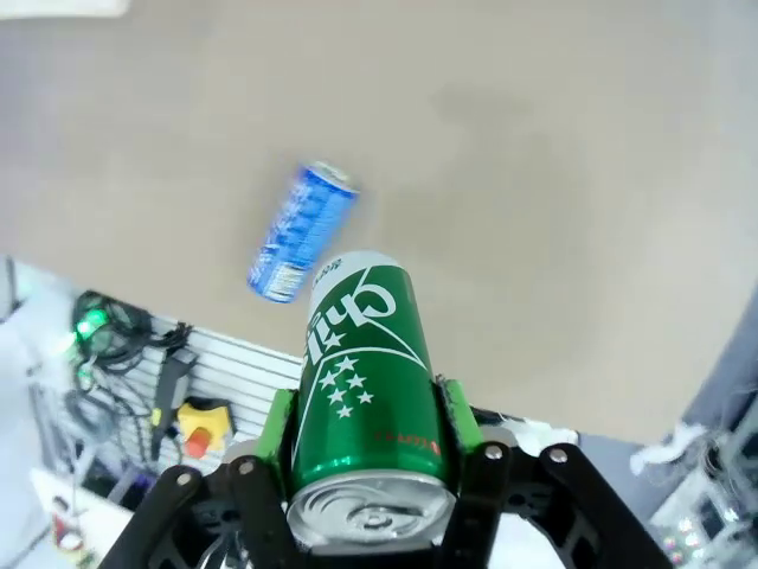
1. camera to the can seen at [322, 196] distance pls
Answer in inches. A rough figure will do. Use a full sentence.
The distance between the lens and the can seen at [322, 196] is 14 inches.
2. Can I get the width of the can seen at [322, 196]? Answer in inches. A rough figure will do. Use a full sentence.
The physical width of the can seen at [322, 196] comes out to 2 inches.
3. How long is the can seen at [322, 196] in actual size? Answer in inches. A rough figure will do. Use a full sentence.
The actual length of the can seen at [322, 196] is close to 5 inches.
